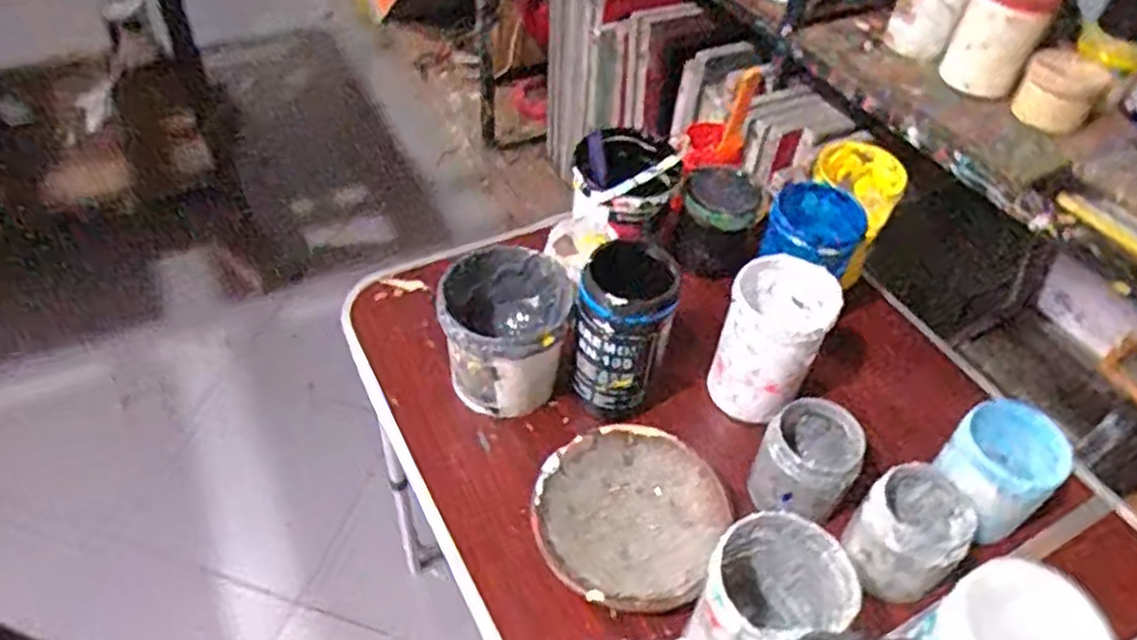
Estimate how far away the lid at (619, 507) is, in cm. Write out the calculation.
Endpoints: (529, 520), (733, 520)
Actual span ~ 18.0 cm
Apparent span = 733 - 529 = 204 px
Focal length ~ 760 px
Depth = focal length * actual span / apparent span = 760 * 18.0 / 204 = 67.1 cm
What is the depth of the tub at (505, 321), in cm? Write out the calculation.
Endpoints: (502, 244), (502, 419)
Actual span ~ 17.0 cm
Apparent span = 419 - 244 = 175 px
Depth = focal length * actual span / apparent span = 760 * 17.0 / 175 = 73.8 cm
